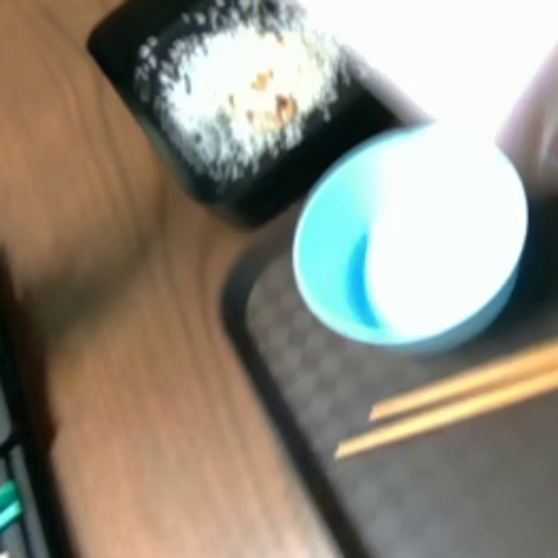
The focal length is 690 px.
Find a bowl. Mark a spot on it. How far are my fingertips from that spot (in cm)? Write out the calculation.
Where the fingertips would meet: pixel (299, 525), depth ≈ 9.5 cm
Bowl: pixel (412, 240), depth ≈ 38.8 cm
Ahead = object depth - fingertip depth = 38.8 - 9.5 = 29.3 cm
Right of the fingertips ≈ 6.3 cm
Down from the fingertips ≈ -5.3 cm
Straight-line distance = sqrt(ahead^2 + right^2 + down^2) = sqrt(29.3^2 + 6.3^2 + (-5.3)^2) = 30.4 cm
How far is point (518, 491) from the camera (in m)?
0.31
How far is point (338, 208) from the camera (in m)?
0.39
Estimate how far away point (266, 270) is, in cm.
42.9
